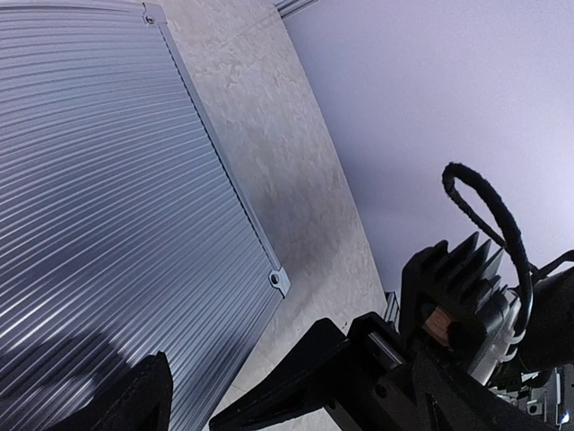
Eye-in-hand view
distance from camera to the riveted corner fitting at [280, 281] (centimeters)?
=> 19.5 centimetres
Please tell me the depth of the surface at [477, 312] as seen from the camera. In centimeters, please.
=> 7.4 centimetres
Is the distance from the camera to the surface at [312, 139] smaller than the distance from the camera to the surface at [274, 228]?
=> nope
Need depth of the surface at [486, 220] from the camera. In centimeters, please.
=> 58.6 centimetres
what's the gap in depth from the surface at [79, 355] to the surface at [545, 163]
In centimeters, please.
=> 42.5 centimetres
